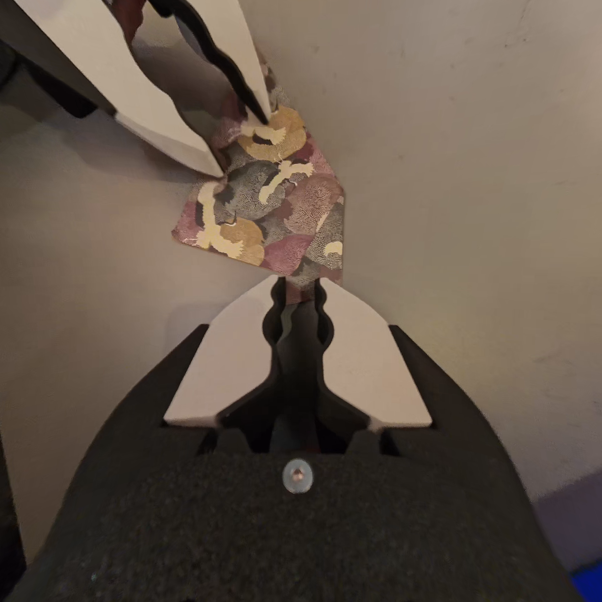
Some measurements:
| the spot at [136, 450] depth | 5.6 cm |
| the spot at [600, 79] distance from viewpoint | 15.0 cm |
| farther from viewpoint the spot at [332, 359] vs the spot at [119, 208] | The spot at [119, 208] |
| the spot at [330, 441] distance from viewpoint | 13.3 cm |
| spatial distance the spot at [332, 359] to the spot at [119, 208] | 17.6 cm |
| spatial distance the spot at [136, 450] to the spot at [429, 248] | 15.5 cm |
